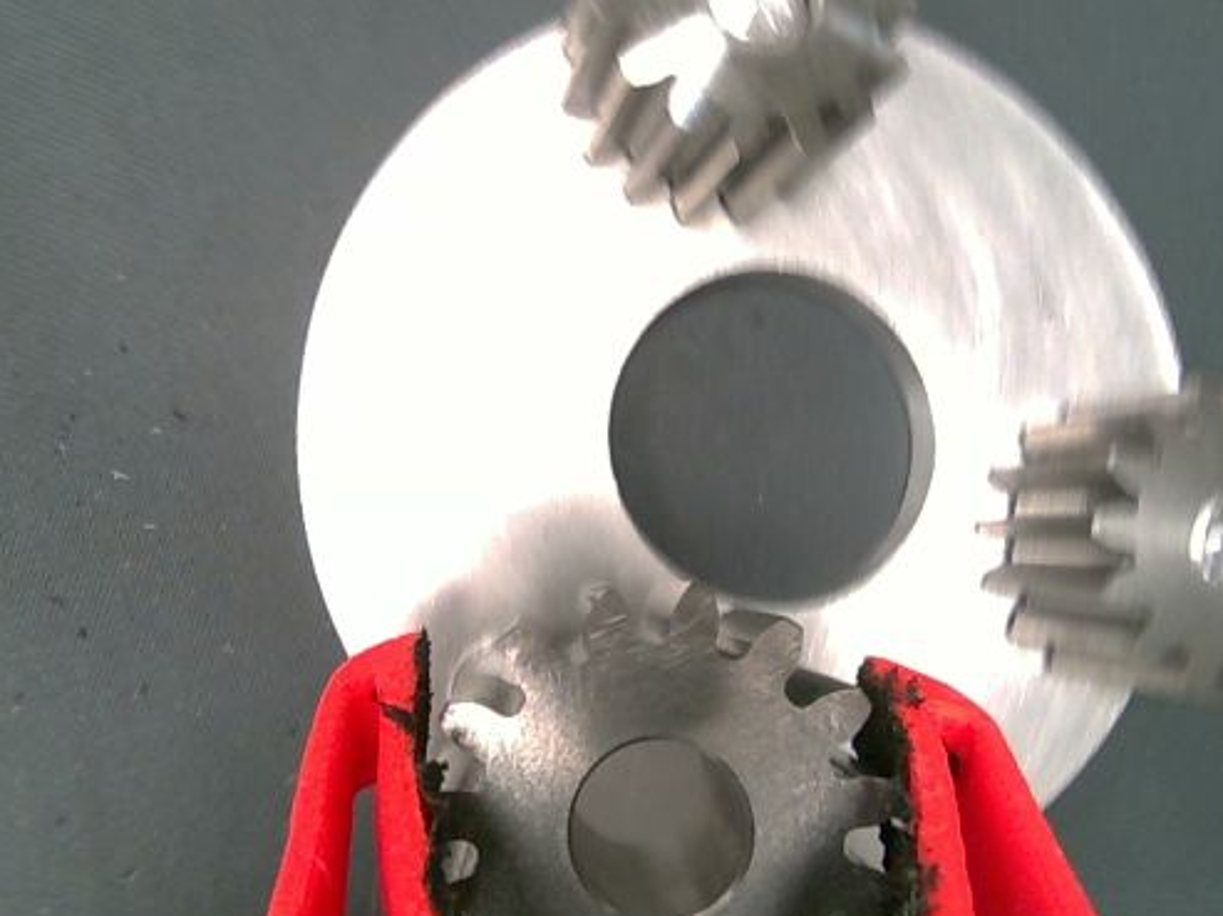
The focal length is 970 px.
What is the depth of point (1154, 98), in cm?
17.0
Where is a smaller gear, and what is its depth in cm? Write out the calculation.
Position in the image: (661, 832)
Edge pixels: (445, 808), (889, 808)
Size in pixels = 889 - 445 = 444 px
True size ≈ 3.7 cm
Depth = focal length × true size / size in pixels = 970 × 3.7 / 444 = 8.1 cm
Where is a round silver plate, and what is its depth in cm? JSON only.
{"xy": [457, 413], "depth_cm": 14.0}
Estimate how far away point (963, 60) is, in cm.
15.7
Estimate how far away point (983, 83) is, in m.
0.157
